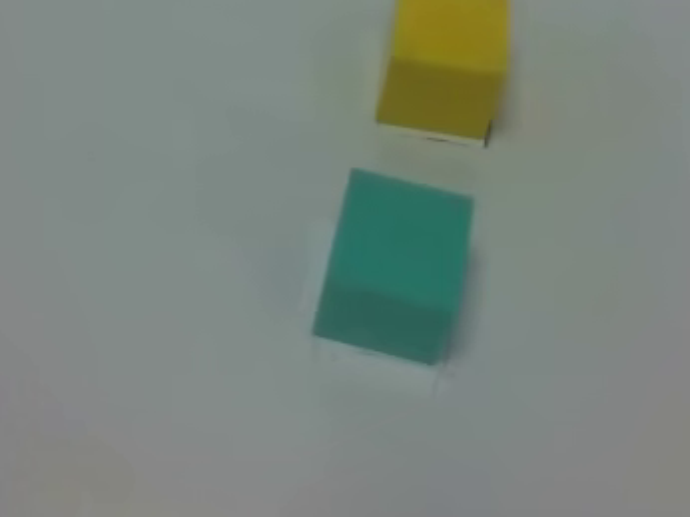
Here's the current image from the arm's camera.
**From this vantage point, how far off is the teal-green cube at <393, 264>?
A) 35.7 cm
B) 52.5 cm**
A

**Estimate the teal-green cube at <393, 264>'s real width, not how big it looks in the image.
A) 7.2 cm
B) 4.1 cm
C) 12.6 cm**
B

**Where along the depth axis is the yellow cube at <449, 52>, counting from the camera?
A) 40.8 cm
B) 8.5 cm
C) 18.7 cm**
A

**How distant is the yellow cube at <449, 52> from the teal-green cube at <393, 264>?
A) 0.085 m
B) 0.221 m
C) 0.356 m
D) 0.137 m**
A

